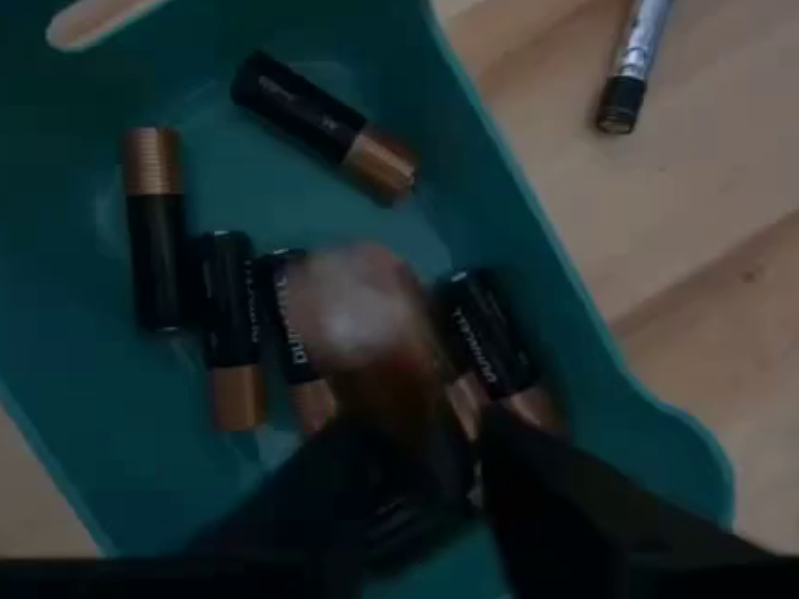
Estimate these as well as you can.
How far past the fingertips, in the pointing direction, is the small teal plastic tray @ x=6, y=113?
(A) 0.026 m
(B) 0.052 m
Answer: A
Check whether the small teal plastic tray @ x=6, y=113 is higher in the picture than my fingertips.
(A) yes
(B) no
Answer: A
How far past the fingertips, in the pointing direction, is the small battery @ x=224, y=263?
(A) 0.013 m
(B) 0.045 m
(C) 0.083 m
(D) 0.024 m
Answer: B
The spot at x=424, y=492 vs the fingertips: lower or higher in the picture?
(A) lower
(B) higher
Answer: A
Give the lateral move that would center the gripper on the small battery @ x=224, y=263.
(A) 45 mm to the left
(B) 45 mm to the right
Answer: A
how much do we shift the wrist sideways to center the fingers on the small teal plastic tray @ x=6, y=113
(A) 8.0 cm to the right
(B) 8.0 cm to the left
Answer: B
